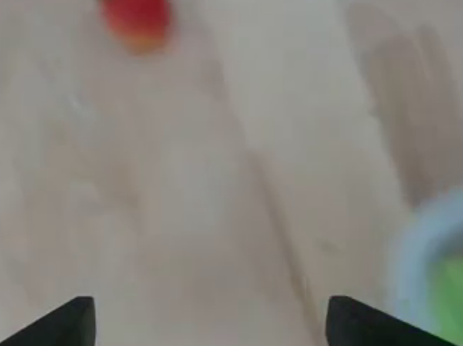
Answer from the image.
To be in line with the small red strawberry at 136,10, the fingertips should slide 2.4 cm to the left.
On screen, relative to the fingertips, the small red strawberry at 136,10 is higher.
